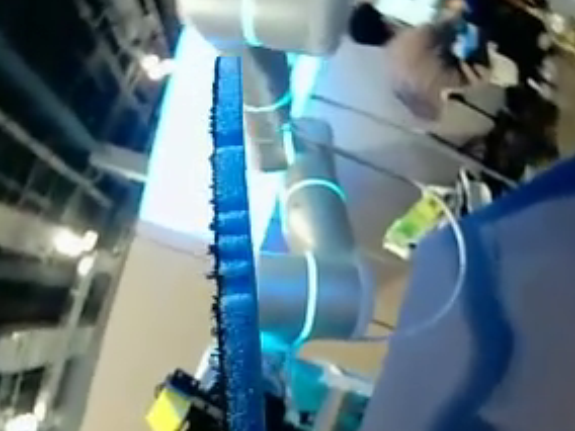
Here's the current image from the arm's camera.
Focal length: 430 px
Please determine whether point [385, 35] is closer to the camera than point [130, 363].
yes
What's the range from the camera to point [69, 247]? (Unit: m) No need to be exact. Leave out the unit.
5.6
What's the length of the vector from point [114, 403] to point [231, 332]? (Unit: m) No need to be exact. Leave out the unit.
2.7
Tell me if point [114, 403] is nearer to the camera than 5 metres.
yes
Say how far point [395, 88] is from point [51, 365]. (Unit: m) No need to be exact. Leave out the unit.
6.2
